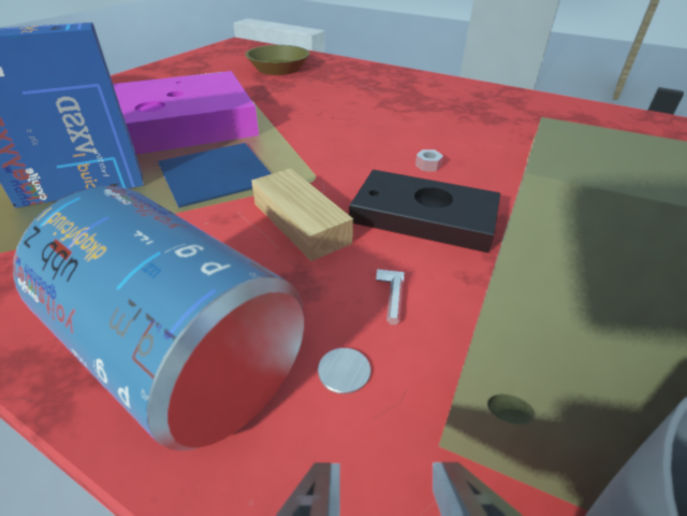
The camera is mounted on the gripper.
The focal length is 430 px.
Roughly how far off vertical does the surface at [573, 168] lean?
90 deg
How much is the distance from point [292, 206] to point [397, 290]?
91 millimetres
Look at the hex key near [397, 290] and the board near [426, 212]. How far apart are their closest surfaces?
43 millimetres
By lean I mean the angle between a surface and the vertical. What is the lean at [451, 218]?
90 deg
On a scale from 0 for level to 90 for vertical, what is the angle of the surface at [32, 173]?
90 deg
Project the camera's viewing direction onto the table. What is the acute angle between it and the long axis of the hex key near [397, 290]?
9 deg
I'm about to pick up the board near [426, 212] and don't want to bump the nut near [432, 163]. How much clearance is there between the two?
38 millimetres
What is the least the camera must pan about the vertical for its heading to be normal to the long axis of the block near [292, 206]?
55 deg
